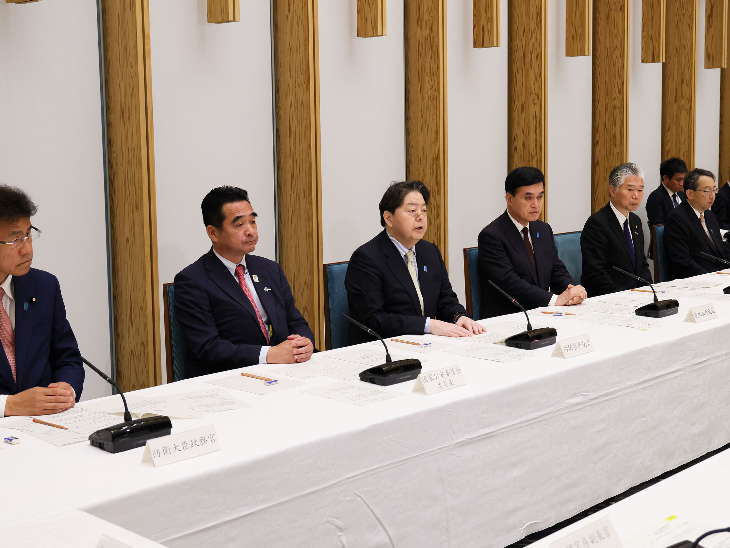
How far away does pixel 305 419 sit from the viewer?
185 centimetres

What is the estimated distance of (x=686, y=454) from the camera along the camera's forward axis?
263 centimetres

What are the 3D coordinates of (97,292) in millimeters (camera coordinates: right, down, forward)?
(-1283, 89, 3670)

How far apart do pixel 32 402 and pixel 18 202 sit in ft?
1.93

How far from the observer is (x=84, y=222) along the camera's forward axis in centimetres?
359

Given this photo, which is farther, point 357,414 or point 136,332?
point 136,332

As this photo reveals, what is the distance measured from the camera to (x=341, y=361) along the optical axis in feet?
8.20

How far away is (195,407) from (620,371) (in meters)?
1.33

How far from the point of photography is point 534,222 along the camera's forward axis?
12.9 feet

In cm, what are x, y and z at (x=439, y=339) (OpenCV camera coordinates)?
(28, 24, 281)

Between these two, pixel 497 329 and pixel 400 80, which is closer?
pixel 497 329

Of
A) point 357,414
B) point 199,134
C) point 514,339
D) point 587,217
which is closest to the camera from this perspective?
point 357,414

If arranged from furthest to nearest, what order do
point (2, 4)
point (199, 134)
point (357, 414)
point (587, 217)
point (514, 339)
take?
point (587, 217) → point (199, 134) → point (2, 4) → point (514, 339) → point (357, 414)

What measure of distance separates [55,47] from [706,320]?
2.99 meters

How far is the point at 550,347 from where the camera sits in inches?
102

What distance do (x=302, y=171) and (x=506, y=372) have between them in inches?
86.1

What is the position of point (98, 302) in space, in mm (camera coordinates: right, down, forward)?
(-1283, 139, 3678)

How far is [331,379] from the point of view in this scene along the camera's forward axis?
2.25 meters

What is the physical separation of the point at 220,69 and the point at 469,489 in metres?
2.75

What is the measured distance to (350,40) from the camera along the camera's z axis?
4.49m

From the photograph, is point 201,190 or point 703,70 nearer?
point 201,190

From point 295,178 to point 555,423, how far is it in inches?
93.1

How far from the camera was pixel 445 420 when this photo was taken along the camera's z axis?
196 centimetres
